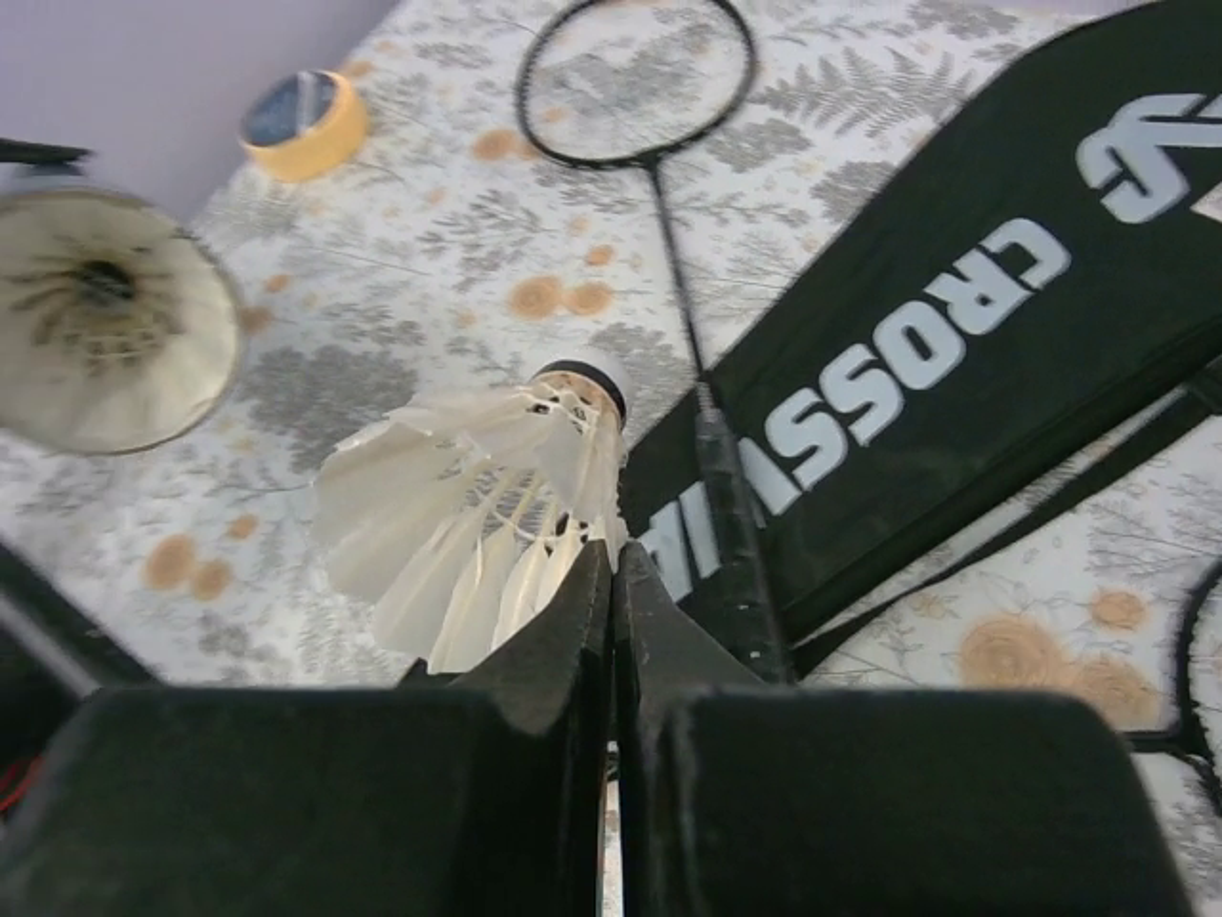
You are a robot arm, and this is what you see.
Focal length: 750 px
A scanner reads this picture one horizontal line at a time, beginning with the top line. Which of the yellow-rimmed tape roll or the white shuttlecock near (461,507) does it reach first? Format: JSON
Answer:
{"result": "the yellow-rimmed tape roll"}
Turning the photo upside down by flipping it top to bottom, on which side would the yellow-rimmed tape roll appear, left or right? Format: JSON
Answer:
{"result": "left"}
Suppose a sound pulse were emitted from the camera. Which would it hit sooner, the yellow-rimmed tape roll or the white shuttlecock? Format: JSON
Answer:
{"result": "the white shuttlecock"}
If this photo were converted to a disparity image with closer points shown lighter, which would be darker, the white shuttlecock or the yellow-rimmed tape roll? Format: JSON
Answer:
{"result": "the yellow-rimmed tape roll"}
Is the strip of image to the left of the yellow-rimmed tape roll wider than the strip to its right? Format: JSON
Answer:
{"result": "no"}
